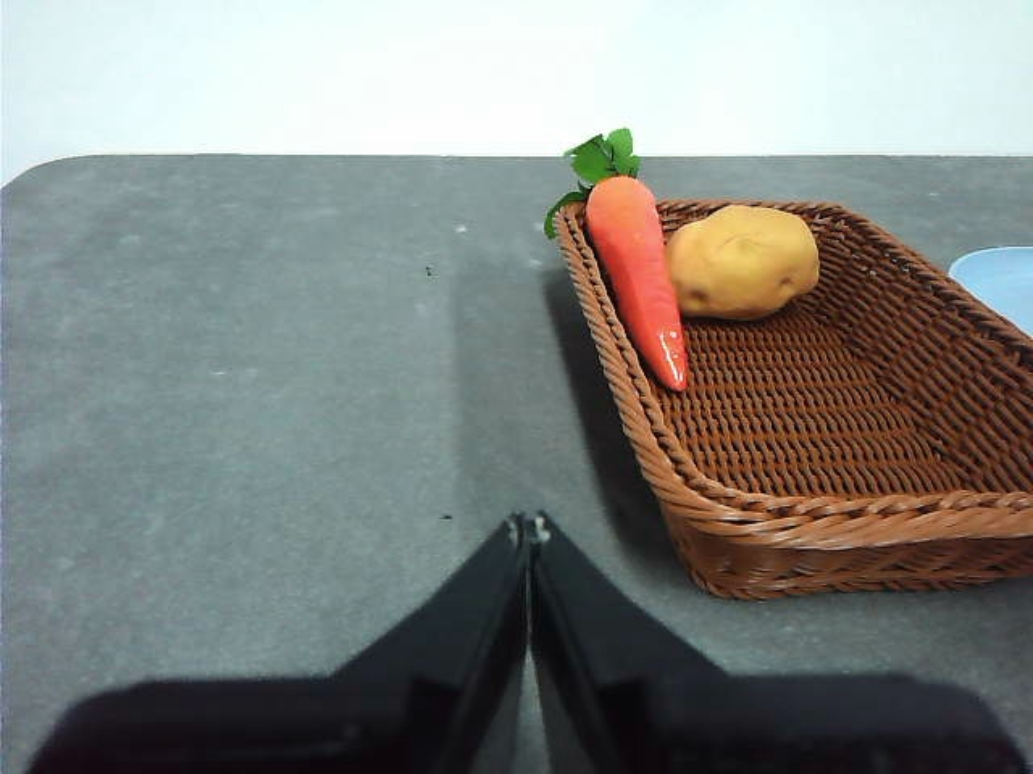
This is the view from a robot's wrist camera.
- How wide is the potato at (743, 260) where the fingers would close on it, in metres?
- Roughly 0.085 metres
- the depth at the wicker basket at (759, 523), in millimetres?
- Roughly 218 millimetres
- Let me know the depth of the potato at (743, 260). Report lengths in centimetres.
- Roughly 40.1 centimetres
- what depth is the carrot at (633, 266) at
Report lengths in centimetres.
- Roughly 39.1 centimetres
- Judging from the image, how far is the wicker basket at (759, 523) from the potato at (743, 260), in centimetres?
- Roughly 21.9 centimetres
